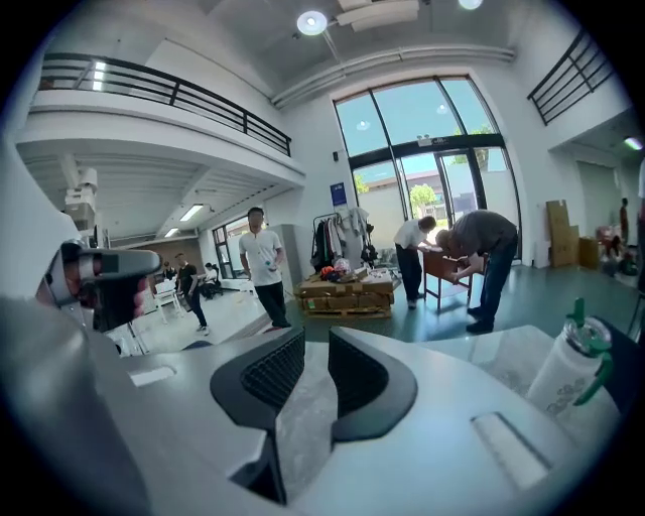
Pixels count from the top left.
Q: What is the depth value of pixel (259,265)? [metres] Answer in a sentence.
A: From the viewpoint of this photo, pixel (259,265) is 1.54 m away.
Q: Pick the farther one: pixel (216,222) or pixel (416,148). Answer in a sentence.
A: Measured from the camera, the farther of pixel (216,222) and pixel (416,148) is pixel (216,222).
Q: Estimate depth: pixel (302,273). [metres] Answer in a sentence.
A: Pixel (302,273) appears at a camera distance of 3.59 m.
Q: Let me know the depth of pixel (190,279). [metres] Answer in a sentence.
A: Pixel (190,279) has a depth from the camera of 2.36 m.
Q: Which is closest to the camera between pixel (216,255) and pixel (389,223)? Answer in a sentence.
A: In the comparison between pixel (216,255) and pixel (389,223), the closer to the camera is pixel (389,223).
Q: Measure the straight-line distance from pixel (389,223) to pixel (302,273). [metres] Answer in a sentence.
A: Measured in 3D, the distance from pixel (389,223) to pixel (302,273) is 2.22 m.
